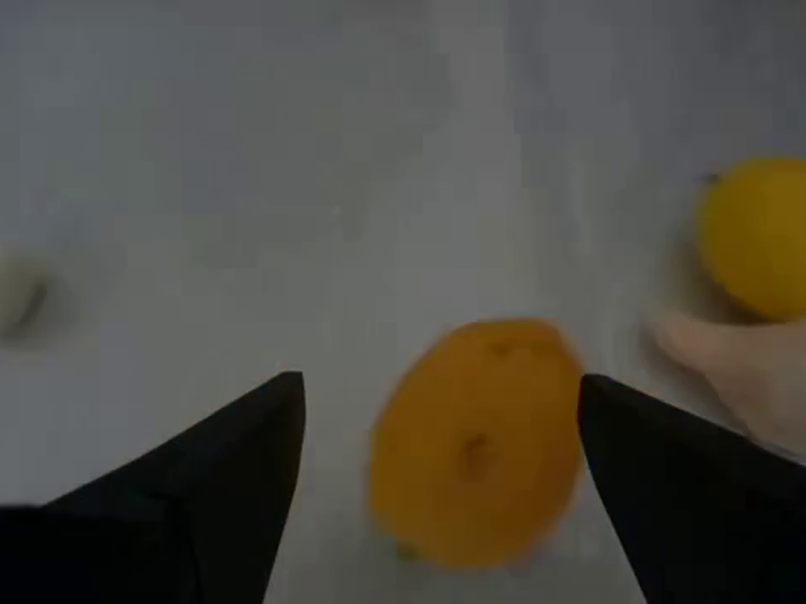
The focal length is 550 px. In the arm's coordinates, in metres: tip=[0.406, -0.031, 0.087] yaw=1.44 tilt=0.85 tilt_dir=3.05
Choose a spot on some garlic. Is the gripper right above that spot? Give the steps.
Garlic: pixel (805, 374)
Spot straight below the gripper: (448, 441)
Error right in the image ~ 0.102 m
Error up in the image ~ 0.021 m
Image right, in the arm's axes = (cos(yaw), sin(yaw)) = (cos(1.44), sin(1.44)) = (0.130, 0.991)
Image up, in the arm's axes = (-sin(yaw), cos(yaw)) = (-0.991, 0.130)
Move = error right * image right + error up * image up = 0.102 * (0.130, 0.991) + 0.021 * (-0.991, 0.130) = (-0.008, 0.104) m
Goal = tip + move = (0.406, -0.031) + (-0.008, 0.104) = (0.398, 0.073) m
Distance to move = sqrt((-0.008)**2 + 0.104**2) = 0.104 m
Lined up (within 0.02 m)? 0.104 >= 0.02, so no
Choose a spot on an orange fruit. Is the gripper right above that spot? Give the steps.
Orange fruit: pixel (476, 453)
Spot straight below the gripper: (448, 441)
Error right in the image ~ 0.007 m
Error up in the image ~ -0.003 m
Image right, in the arm's axes = (cos(yaw), sin(yaw)) = (cos(1.44), sin(1.44)) = (0.130, 0.991)
Image up, in the arm's axes = (-sin(yaw), cos(yaw)) = (-0.991, 0.130)
Move = error right * image right + error up * image up = 0.007 * (0.130, 0.991) + (-0.003) * (-0.991, 0.130) = (0.004, 0.007) m
Goal = tip + move = (0.406, -0.031) + (0.004, 0.007) = (0.410, -0.024) m
Distance to move = sqrt(0.004**2 + 0.007**2) = 0.008 m
Lined up (within 0.02 m)? 0.008 < 0.02, so yes
